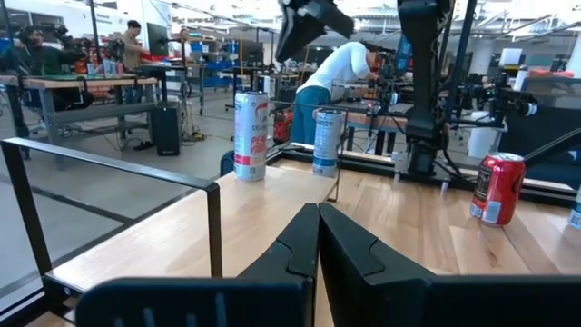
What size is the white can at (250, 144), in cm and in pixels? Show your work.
True span ≈ 15.6 cm
Edges: (250, 181), (252, 92)
Span in pixels = √((252 - 250)² + (181 - 92)²) = 89 px
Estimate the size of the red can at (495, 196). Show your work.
True span ≈ 12.4 cm
Edges: (489, 223), (506, 153)
Span in pixels = √((506 - 489)² + (223 - 153)²) = 72 px
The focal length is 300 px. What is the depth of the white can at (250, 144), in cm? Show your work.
Depth = focal length · true span / span in pixels = 300 · 15.6 / 89 = 52.6 cm
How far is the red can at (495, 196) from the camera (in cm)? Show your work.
Depth = focal length · true span / span in pixels = 300 · 12.4 / 72 = 51.7 cm
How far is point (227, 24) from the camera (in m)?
4.500
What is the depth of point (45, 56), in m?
2.757
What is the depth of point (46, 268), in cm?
28.6
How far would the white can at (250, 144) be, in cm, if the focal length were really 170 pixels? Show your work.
Depth = focal length · true span / span in pixels = 170 · 15.6 / 89 = 29.8 cm
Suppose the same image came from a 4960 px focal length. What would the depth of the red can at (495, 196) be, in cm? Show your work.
Depth = focal length · true span / span in pixels = 4960 · 12.4 / 72 = 854.2 cm
